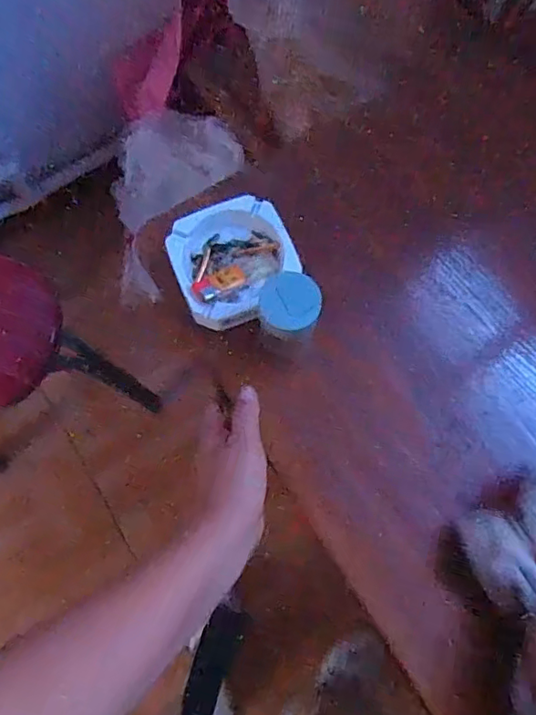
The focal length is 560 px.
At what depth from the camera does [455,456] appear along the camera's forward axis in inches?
19.31

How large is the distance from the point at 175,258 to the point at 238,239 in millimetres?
63

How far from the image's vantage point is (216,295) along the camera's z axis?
1.596 feet

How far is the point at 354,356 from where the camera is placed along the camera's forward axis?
21.76 inches

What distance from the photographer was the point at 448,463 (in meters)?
0.490

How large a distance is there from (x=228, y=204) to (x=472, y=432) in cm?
30.3

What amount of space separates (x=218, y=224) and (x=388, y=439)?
25.4 cm

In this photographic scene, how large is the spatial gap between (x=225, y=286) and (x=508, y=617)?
0.336 m

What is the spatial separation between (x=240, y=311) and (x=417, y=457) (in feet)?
0.672

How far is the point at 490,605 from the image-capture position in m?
0.414

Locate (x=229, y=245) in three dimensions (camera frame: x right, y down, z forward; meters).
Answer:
(-0.036, -0.104, 0.524)

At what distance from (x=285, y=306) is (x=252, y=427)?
0.322ft

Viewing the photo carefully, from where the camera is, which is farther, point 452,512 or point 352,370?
point 352,370

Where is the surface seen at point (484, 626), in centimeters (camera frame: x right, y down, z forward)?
(15.8, 19.7, 41.0)

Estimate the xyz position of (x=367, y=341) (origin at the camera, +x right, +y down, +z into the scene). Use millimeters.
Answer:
(99, -16, 555)

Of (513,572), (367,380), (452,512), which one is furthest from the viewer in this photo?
(367,380)

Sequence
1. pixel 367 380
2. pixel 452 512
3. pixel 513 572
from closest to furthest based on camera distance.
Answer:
pixel 513 572, pixel 452 512, pixel 367 380

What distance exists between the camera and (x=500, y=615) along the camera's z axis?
40.7 cm

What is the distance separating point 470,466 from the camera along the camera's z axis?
1.580ft

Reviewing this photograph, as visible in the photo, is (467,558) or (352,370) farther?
(352,370)

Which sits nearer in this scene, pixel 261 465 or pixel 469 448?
pixel 261 465

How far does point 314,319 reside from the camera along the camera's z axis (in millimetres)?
440

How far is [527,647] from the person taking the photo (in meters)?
0.391
